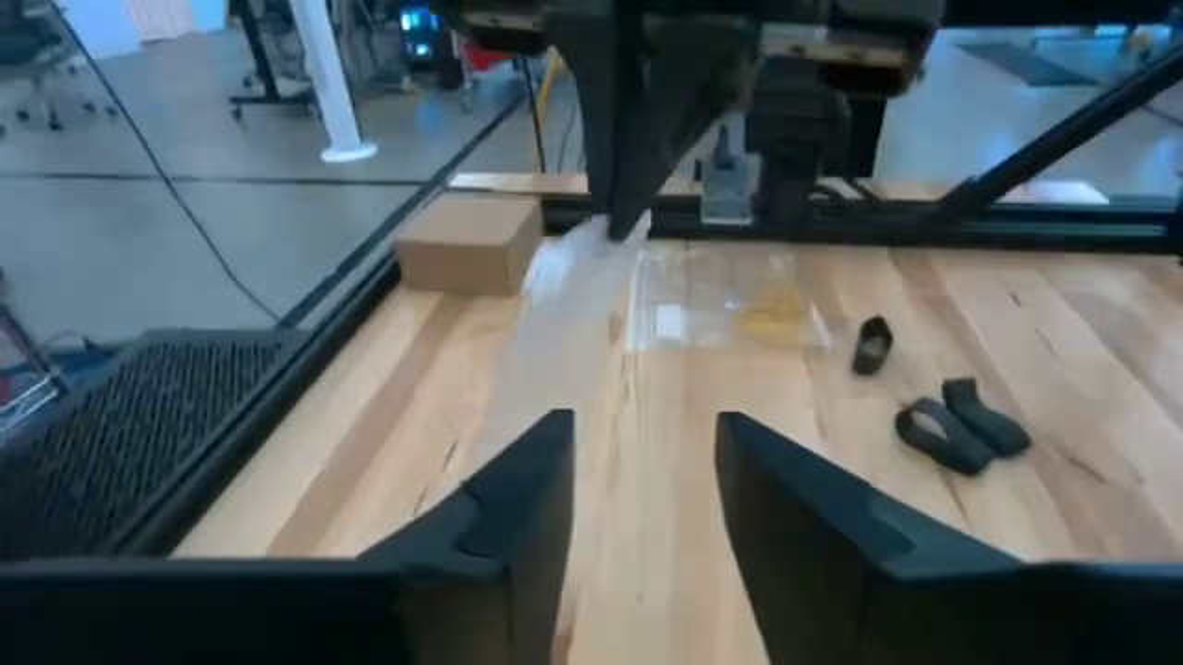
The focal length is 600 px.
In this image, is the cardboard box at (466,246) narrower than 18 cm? yes
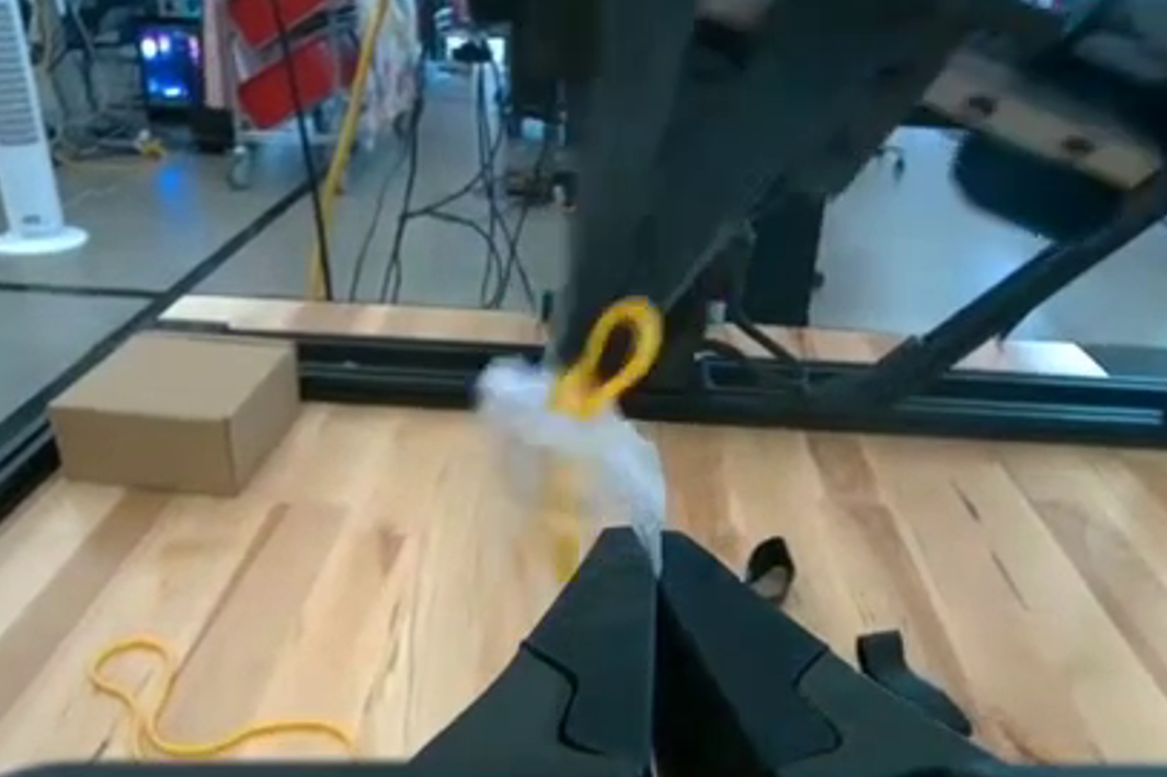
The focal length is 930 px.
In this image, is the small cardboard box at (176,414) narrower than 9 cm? no
